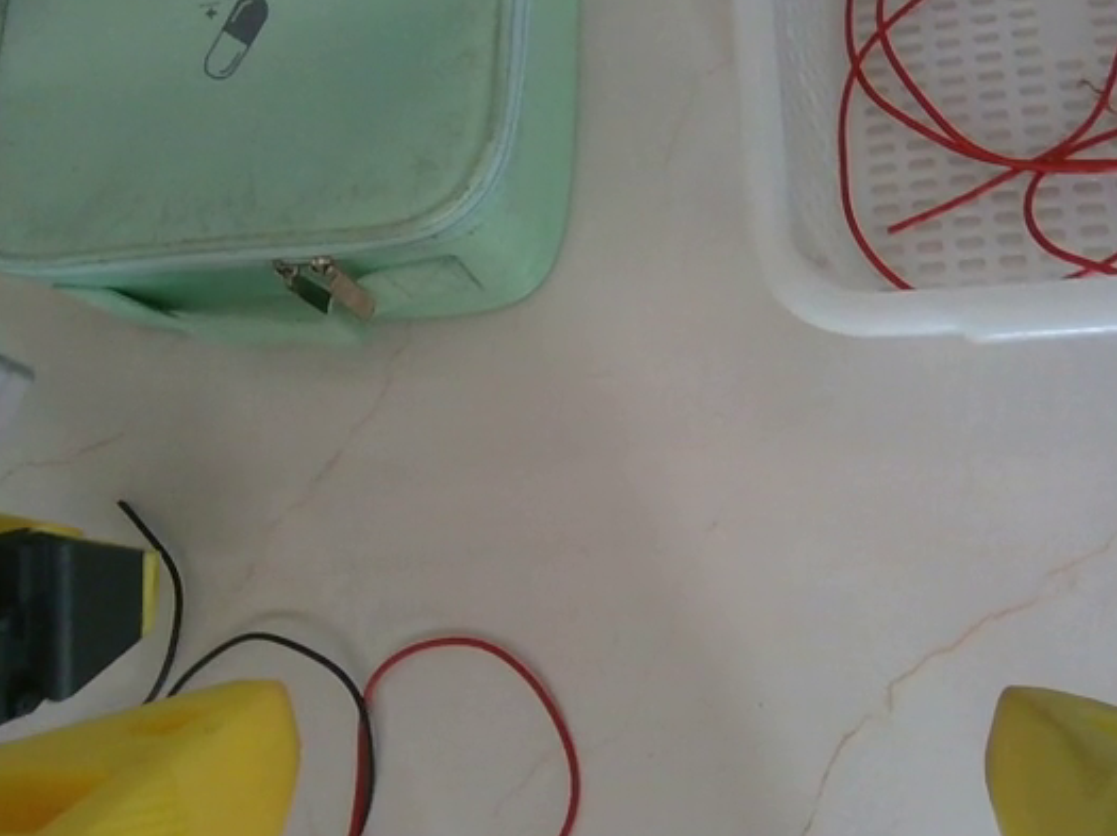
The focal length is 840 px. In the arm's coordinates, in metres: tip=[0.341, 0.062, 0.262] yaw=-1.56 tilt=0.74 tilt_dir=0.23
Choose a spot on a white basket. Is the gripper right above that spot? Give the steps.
White basket: pixel (775, 235)
Where the gripper would land: (765, 666)
Gap right in the picture ≈ 0.013 m
Gap up in the picture ≈ 0.131 m
Picture right, in the arm's axes = (cos(yaw), sin(yaw)) = (cos(-1.56), sin(-1.56)) = (0.011, -1.000)
Picture up, in the arm's axes = (-sin(yaw), cos(yaw)) = (1.000, 0.011)
Move = gap right × picture right + gap up × picture up = 0.013 × (0.011, -1.000) + 0.131 × (1.000, 0.011) = (0.131, -0.012) m
Target = tip + move = (0.341, 0.062) + (0.131, -0.012) = (0.472, 0.050) m
Length of the move = √(0.131² + (-0.012)²) = 0.132 m
Lined up (within 0.02 m)? 0.132 ≥ 0.02, so no
